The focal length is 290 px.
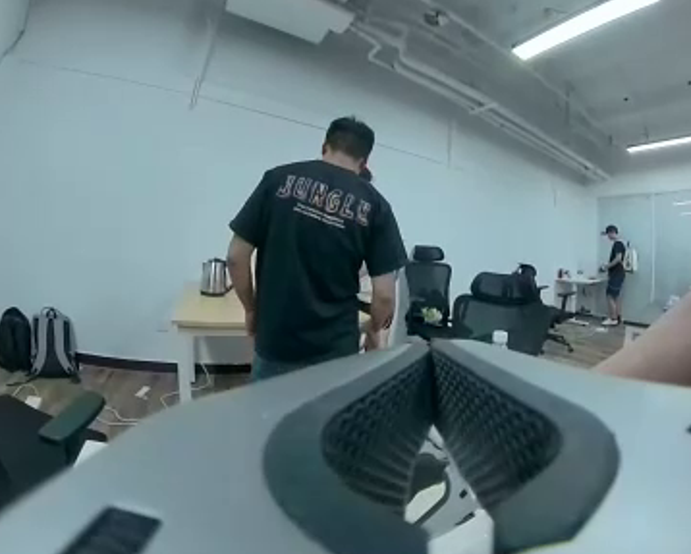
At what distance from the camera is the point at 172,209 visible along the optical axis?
2.29m

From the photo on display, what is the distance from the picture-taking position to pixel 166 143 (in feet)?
7.12

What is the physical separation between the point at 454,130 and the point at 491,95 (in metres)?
0.71

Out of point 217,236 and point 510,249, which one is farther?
point 510,249

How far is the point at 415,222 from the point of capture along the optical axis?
10.339 ft

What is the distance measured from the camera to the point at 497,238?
142.22 inches

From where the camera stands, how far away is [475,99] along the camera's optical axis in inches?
103.85

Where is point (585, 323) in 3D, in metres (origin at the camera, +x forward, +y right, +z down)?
(3.926, 3.904, 1.034)

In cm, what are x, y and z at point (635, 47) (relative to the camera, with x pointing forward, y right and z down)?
(160.2, 341.7, -265.4)

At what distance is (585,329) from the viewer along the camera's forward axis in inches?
143.62

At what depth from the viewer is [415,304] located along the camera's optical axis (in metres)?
2.94

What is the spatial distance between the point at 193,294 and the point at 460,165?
10.303 ft

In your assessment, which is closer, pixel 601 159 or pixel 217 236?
pixel 217 236

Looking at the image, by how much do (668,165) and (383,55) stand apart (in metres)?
5.61

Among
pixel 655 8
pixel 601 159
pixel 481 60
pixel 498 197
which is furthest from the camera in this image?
pixel 601 159

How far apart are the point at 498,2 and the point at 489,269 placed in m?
3.32

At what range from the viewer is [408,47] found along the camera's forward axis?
7.757ft

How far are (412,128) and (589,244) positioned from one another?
15.536ft

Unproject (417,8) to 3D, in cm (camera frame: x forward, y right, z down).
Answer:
(205.1, 56.3, -265.2)

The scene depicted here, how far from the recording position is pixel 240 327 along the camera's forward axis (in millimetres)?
1465

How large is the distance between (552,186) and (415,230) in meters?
3.13

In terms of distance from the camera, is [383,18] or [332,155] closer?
[332,155]

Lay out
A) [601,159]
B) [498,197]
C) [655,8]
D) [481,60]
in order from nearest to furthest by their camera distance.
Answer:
[655,8]
[481,60]
[498,197]
[601,159]
